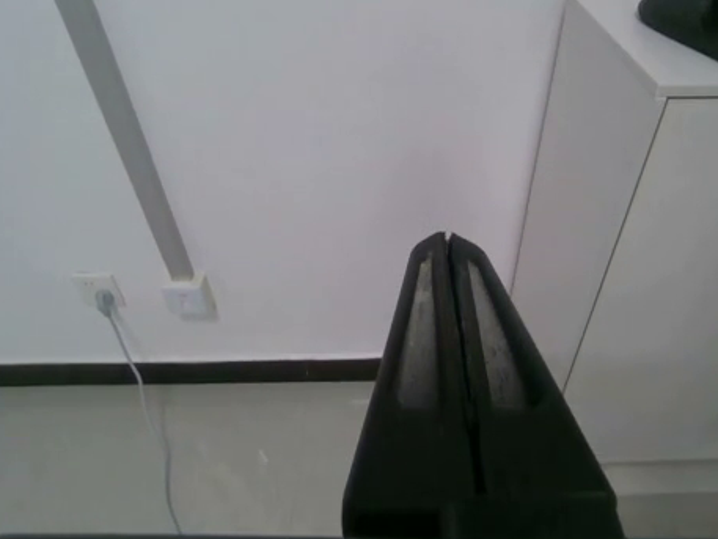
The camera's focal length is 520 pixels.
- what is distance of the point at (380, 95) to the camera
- 0.569 metres
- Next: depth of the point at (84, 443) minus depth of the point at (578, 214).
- 0.371 metres
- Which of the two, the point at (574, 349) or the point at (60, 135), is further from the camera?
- the point at (60, 135)
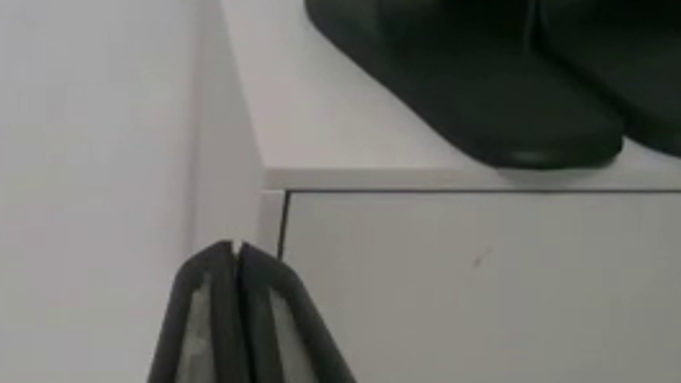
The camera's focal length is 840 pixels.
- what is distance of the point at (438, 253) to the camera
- 0.294 metres
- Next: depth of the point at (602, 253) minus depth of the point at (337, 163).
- 0.046 metres
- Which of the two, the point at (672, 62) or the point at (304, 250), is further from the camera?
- the point at (672, 62)
